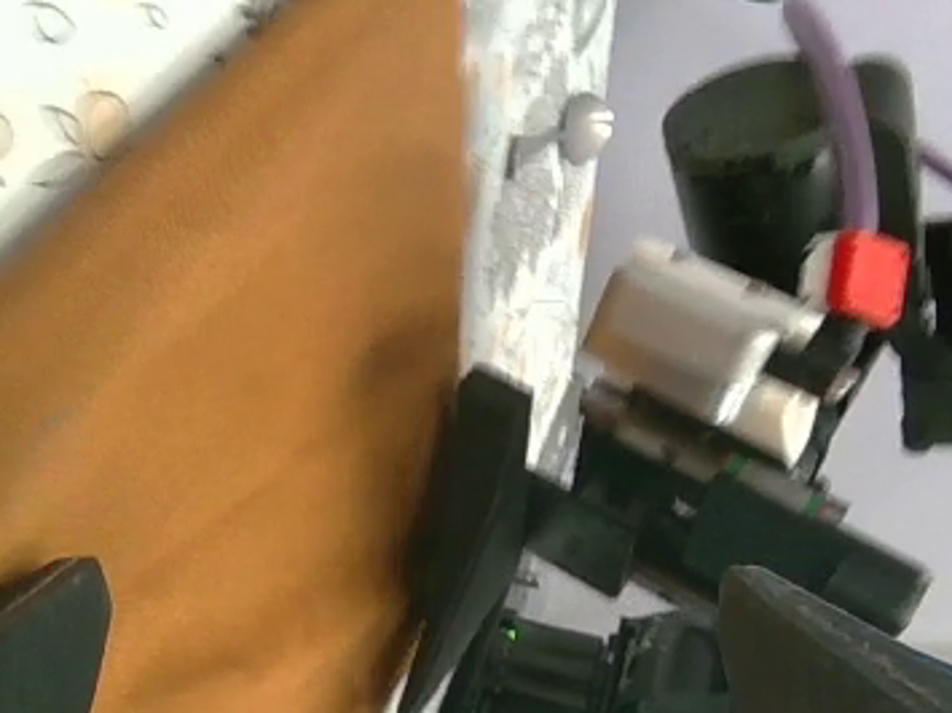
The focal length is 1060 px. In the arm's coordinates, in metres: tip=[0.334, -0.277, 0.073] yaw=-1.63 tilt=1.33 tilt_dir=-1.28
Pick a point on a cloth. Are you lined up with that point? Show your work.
Cloth: at (191, 392)
Going straight down, the gripper lands at: (115, 534)
Error right in the image ≈ 0.026 m
Error up in the image ≈ 0.012 m
Image right, in the arm's axes = (cos(yaw), sin(yaw)) = (cos(-1.63), sin(-1.63)) = (-0.059, -0.998)
Image up, in the arm's axes = (-sin(yaw), cos(yaw)) = (0.998, -0.059)
Move = error right × image right + error up × image up = 0.026 × (-0.059, -0.998) + 0.012 × (0.998, -0.059) = (0.010, -0.027) m
New position = tip + move = (0.334, -0.277) + (0.010, -0.027) = (0.344, -0.304) m
Length of the move = √(0.010² + (-0.027)²) = 0.029 m
Lined up (within 0.02 m)? 0.029 ≥ 0.02, so no
